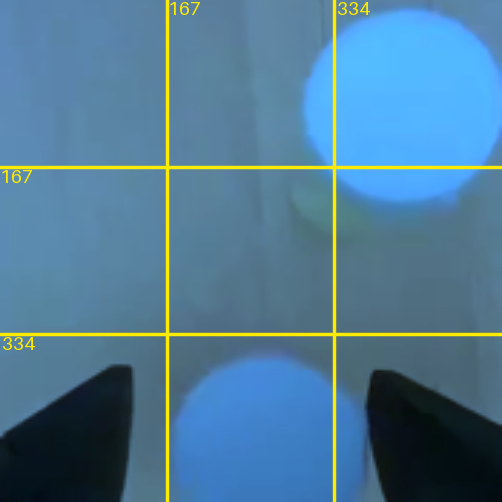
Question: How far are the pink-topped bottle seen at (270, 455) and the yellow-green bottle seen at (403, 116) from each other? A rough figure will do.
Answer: 5 cm

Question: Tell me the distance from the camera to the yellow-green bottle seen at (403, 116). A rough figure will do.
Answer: 8 cm

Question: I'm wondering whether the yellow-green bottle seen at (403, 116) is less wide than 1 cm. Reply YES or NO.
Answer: NO

